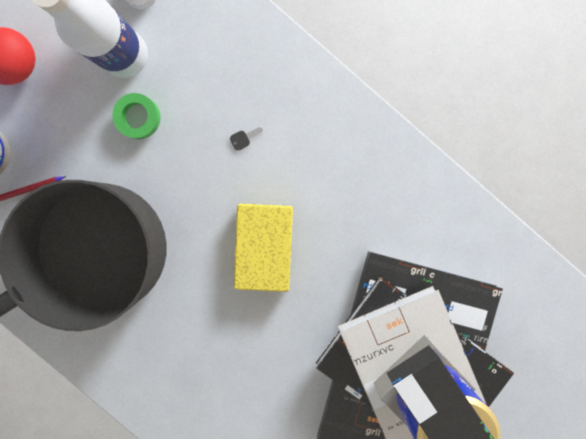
Question: depth from camera for the pot near [80, 253]
A rough figure will do. Say it as you would aloud.
Answer: Twenty-nine inches.

Question: How far back from the lens is the key near [243, 138]? A rough figure will do. Say it as you would aloud.
Answer: Twenty-nine inches.

Question: Are the camera and pixel [255, 366] less than 50 inches apart? Write 1 for yes and 0 for no.
Answer: 1

